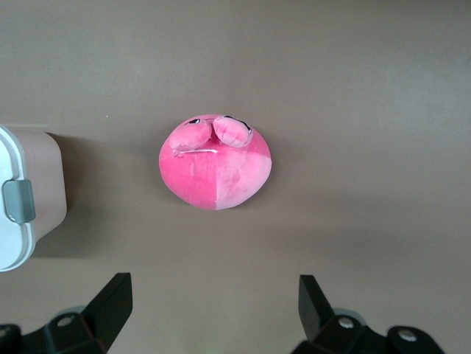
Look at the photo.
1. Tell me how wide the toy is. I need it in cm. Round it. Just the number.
16
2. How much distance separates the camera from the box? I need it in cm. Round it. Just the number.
41
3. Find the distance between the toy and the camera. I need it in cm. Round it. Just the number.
40
